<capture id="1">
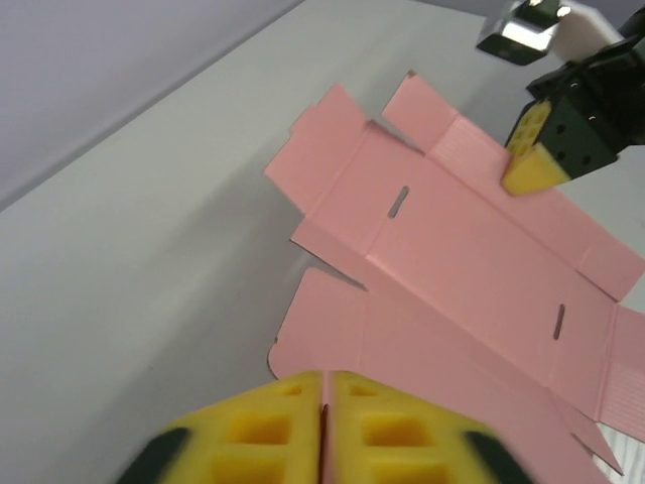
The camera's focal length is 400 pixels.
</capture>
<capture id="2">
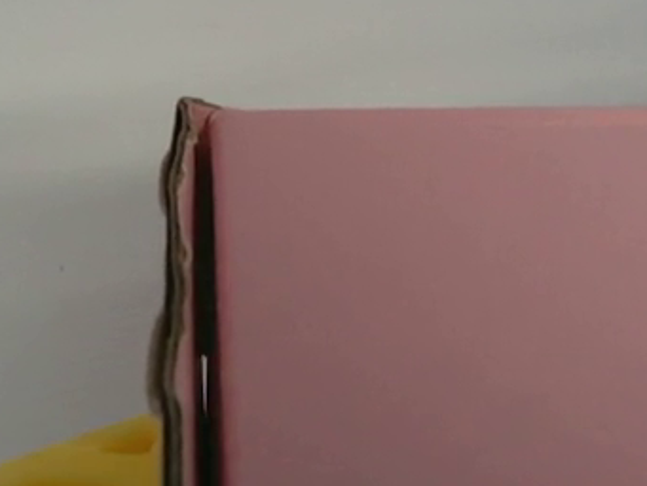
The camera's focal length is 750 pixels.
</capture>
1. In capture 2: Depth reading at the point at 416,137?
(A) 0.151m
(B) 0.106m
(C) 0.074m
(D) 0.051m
C
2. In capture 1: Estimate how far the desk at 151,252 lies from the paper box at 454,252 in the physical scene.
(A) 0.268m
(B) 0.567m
A
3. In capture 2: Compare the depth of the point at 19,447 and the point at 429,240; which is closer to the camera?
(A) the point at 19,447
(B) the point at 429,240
B
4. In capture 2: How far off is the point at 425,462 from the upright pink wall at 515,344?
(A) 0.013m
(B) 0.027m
A
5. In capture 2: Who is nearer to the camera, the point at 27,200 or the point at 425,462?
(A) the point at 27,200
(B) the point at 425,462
B
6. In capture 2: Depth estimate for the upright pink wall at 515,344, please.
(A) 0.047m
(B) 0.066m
B
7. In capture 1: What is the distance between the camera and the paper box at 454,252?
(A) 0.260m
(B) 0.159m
A
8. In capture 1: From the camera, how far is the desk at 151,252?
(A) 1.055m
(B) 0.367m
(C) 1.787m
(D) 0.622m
B
